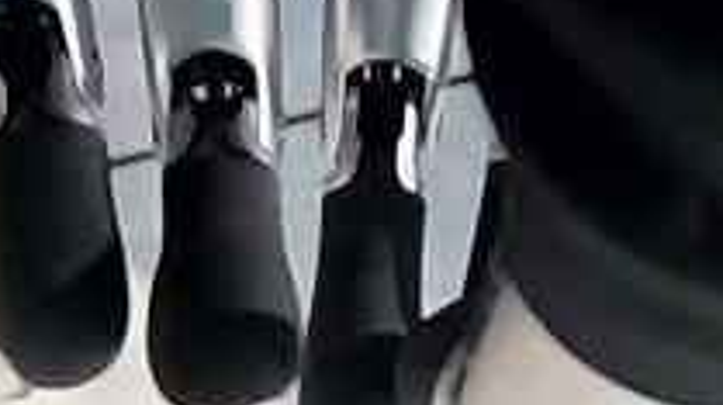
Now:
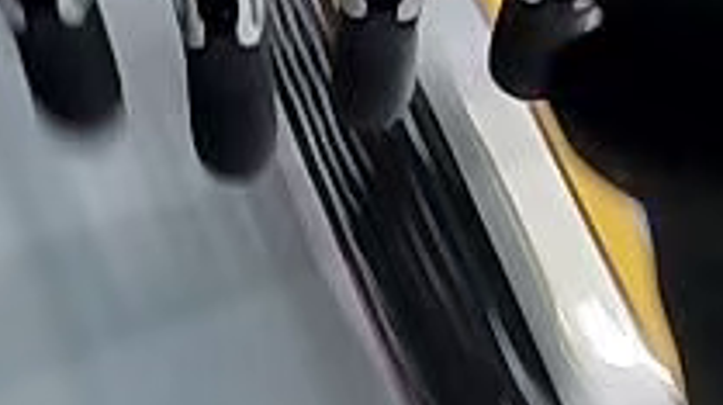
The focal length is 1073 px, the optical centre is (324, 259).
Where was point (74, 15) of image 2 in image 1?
on the gripper
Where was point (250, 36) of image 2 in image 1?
on the gripper
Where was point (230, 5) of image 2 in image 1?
on the gripper
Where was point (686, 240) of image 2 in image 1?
on the gripper
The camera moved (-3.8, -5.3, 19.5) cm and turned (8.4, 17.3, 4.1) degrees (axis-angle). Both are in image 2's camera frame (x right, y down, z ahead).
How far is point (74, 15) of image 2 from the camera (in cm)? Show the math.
Same point in image 1: it moves with the camera, so can't triangulate
Depth ≈ 15.5 cm
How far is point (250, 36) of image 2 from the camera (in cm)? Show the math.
Same point in image 1: it moves with the camera, so can't triangulate
Depth ≈ 16.6 cm
